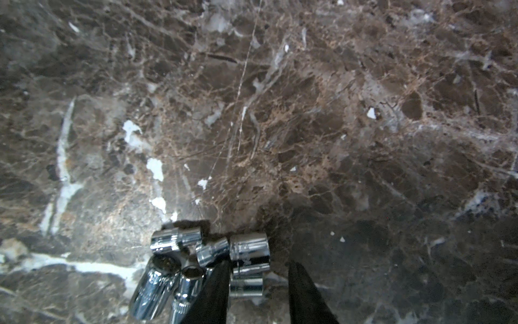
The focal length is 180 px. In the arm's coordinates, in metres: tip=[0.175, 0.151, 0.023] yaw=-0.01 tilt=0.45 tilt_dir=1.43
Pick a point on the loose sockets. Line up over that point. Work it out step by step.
Loose sockets: at (167, 241)
Spot straight below the gripper: (257, 265)
Offset right in the picture ≈ -0.048 m
Offset up in the picture ≈ 0.013 m
Picture right, in the arm's axes = (cos(yaw), sin(yaw)) = (cos(-0.01), sin(-0.01)) = (1.000, -0.010)
Picture up, in the arm's axes = (-sin(yaw), cos(yaw)) = (0.010, 1.000)
Move = offset right × picture right + offset up × picture up = -0.048 × (1.000, -0.010) + 0.013 × (0.010, 1.000) = (-0.048, 0.013) m
New position = tip + move = (0.175, 0.151) + (-0.048, 0.013) = (0.127, 0.164) m
Distance to move = √((-0.048)² + 0.013²) = 0.050 m
Lined up to begin with (within 0.02 m)? 0.050 ≥ 0.02, so no
